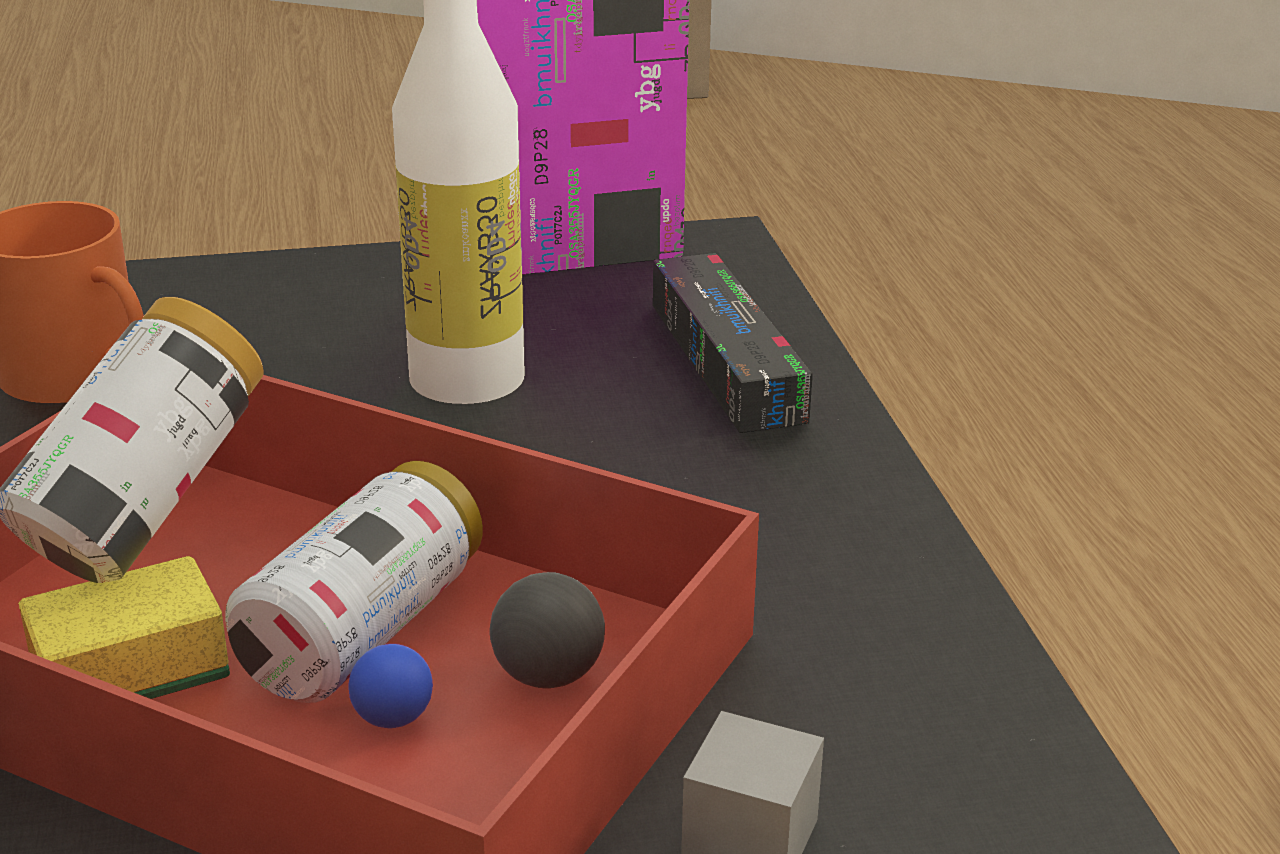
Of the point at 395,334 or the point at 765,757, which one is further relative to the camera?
the point at 395,334

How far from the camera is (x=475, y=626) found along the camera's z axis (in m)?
0.899

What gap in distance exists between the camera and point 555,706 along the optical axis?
0.843 metres

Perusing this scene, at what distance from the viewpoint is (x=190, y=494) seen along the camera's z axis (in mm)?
1008

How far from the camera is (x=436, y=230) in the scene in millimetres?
1053

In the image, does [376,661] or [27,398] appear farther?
[27,398]

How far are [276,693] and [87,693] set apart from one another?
0.363 ft

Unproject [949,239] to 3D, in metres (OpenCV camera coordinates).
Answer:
(0.602, -0.365, 3.360)

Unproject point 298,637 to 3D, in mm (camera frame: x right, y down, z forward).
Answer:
(-160, 98, 807)

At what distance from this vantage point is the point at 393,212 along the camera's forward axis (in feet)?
11.318

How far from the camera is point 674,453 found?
1.060m

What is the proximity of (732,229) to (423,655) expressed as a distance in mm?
584

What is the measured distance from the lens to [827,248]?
3.317 metres

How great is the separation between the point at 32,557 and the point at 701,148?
9.673 ft

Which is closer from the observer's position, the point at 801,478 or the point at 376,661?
the point at 376,661

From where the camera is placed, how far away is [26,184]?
3559 millimetres

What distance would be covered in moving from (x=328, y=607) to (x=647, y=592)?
0.184 m
